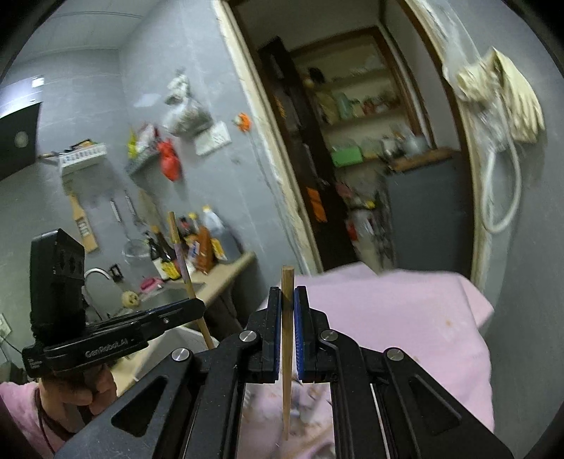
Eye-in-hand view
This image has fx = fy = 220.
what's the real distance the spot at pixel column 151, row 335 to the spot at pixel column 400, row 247 Roughly 114.8 cm in a straight line.
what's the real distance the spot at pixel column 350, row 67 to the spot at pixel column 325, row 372 Roughly 216.9 cm in a straight line.
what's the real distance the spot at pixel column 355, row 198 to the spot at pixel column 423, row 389 Roughly 199.8 cm in a straight line.
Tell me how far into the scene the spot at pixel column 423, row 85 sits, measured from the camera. The spot at pixel column 423, row 85 sits about 96.5 cm away.
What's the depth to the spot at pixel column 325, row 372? 6.1 cm.
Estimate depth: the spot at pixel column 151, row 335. Around 12.3 cm.
